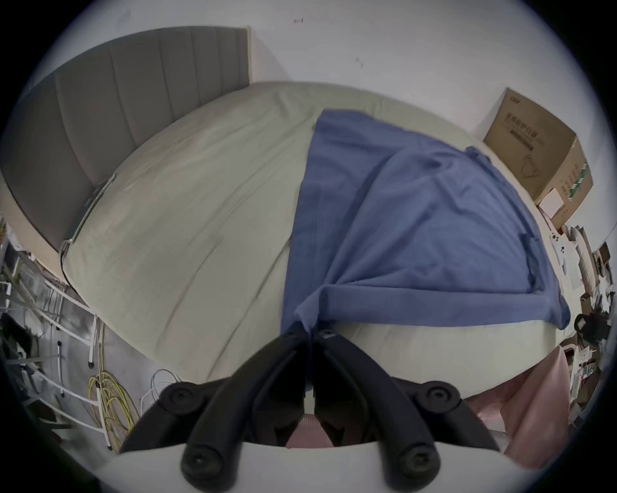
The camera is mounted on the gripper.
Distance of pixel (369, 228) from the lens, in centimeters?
approximately 16.7 centimeters
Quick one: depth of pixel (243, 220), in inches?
approximately 6.2 inches
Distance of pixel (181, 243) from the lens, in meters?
approximately 0.139 meters
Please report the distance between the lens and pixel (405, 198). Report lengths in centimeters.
approximately 19.8 centimeters
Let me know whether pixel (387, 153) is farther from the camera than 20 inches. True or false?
false
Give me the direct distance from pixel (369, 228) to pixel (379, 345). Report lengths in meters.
approximately 0.104 meters
